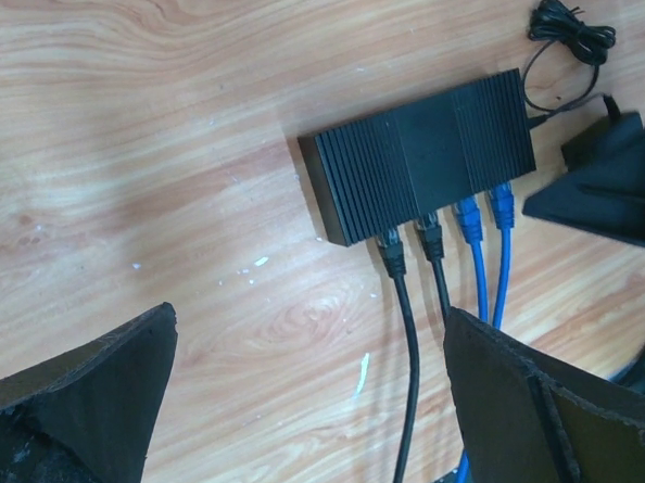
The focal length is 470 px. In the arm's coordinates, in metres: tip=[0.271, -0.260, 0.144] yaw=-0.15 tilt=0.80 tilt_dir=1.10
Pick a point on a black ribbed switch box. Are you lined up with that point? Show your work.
Black ribbed switch box: at (407, 160)
Going straight down, the gripper lands at: (238, 261)
Error right in the picture ~ 0.093 m
Error up in the picture ~ 0.060 m
Picture right, in the arm's axes = (cos(yaw), sin(yaw)) = (cos(-0.15), sin(-0.15)) = (0.989, -0.149)
Picture up, in the arm's axes = (-sin(yaw), cos(yaw)) = (0.149, 0.989)
Move = error right * picture right + error up * picture up = 0.093 * (0.989, -0.149) + 0.060 * (0.149, 0.989) = (0.101, 0.045) m
Target = tip + move = (0.271, -0.260) + (0.101, 0.045) = (0.372, -0.215) m
Distance to move = sqrt(0.101**2 + 0.045**2) = 0.111 m
Lined up (within 0.02 m)? 0.111 >= 0.02, so no
